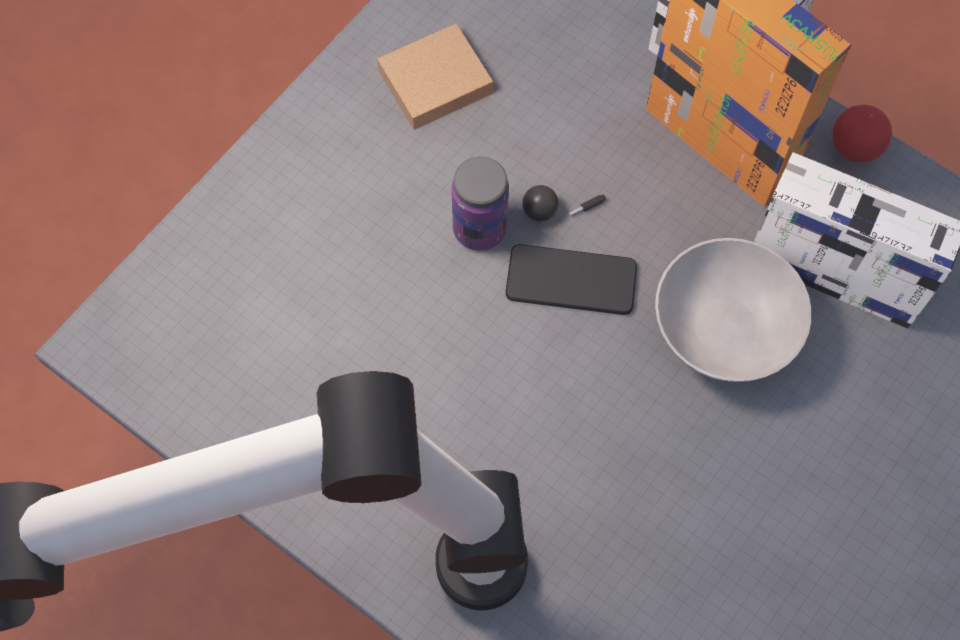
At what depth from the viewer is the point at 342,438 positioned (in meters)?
1.027

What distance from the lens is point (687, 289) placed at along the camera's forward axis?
1601 mm

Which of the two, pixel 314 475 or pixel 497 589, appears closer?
pixel 314 475

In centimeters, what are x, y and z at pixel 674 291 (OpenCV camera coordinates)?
(22.2, -3.2, 159.0)

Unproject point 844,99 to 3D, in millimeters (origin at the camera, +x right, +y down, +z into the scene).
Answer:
(698, -422, 2674)

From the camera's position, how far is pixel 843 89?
2683 mm

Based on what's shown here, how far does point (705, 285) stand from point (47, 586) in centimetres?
81.3

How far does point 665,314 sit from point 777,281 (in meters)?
0.136

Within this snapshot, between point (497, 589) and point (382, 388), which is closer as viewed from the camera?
point (382, 388)

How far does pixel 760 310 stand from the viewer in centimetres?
160.2

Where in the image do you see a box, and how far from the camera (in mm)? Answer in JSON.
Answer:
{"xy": [859, 240], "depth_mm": 1484}

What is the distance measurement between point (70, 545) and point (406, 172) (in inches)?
27.82

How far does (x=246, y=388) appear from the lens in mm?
1567

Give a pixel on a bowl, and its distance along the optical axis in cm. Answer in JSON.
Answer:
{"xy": [733, 309], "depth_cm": 160.4}

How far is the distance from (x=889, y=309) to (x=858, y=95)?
3.948 ft

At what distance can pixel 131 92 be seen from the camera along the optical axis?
105.14 inches

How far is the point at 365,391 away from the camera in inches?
40.81

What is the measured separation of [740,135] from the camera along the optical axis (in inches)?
62.53

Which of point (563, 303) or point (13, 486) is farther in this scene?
point (563, 303)
